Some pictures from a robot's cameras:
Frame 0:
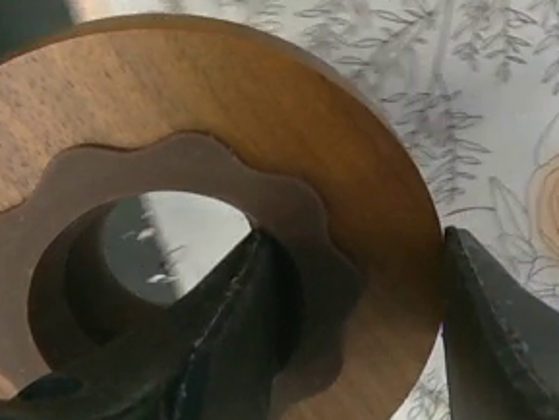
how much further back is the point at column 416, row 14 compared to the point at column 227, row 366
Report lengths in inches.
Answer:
3.3 inches
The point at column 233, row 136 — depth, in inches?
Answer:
4.9 inches
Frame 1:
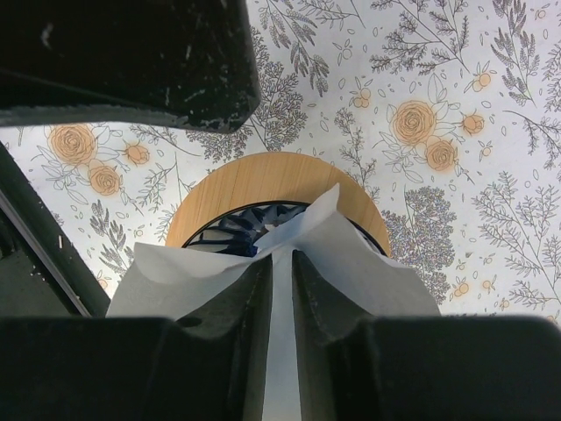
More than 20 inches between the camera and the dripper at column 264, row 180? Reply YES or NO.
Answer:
NO
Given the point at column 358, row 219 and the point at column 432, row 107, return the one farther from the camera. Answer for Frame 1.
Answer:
The point at column 432, row 107
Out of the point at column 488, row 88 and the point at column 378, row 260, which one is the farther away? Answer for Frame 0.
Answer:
The point at column 488, row 88
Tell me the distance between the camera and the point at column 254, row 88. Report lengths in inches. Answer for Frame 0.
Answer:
4.7 inches
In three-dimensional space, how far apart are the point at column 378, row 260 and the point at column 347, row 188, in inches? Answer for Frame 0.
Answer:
0.6 inches
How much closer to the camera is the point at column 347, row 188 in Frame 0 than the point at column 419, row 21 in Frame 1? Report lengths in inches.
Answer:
6.3 inches
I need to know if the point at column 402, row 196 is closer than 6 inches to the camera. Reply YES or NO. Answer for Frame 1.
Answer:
NO
